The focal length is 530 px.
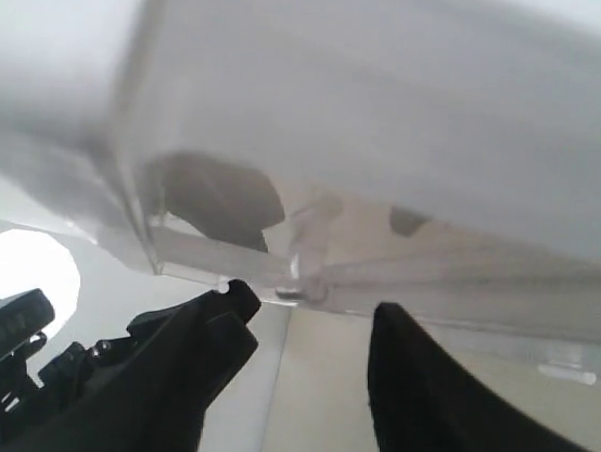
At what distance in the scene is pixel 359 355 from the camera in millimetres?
575

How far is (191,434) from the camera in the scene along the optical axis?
0.338 feet

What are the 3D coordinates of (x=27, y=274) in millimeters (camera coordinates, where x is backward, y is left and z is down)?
(-834, 424, 75)

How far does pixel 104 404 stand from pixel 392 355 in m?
0.049

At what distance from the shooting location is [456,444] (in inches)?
2.74

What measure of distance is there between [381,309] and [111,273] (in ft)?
2.683

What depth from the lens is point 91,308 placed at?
85.1cm

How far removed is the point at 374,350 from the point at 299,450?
634 mm

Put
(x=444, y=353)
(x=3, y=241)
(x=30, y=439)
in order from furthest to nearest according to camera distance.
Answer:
(x=3, y=241) → (x=444, y=353) → (x=30, y=439)

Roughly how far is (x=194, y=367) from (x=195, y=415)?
1.1 cm

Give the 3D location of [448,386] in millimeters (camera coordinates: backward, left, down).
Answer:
(-85, -23, 25)

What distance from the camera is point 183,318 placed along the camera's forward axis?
0.107 m

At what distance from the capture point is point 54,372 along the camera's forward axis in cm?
27.7

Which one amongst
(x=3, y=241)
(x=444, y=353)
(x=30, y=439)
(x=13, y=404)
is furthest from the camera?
(x=3, y=241)

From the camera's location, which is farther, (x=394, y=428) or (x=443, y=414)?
(x=394, y=428)

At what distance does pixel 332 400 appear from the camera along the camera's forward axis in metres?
0.624

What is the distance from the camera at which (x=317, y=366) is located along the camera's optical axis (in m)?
0.711

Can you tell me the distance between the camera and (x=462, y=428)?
0.074m

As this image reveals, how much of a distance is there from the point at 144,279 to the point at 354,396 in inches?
17.71

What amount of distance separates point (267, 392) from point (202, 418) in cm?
82.2

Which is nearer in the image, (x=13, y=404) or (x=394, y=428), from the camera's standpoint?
(x=394, y=428)

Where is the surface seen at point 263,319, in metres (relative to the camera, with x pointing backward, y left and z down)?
(-0.916, 0.064, 0.159)

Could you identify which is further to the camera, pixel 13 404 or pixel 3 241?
pixel 3 241
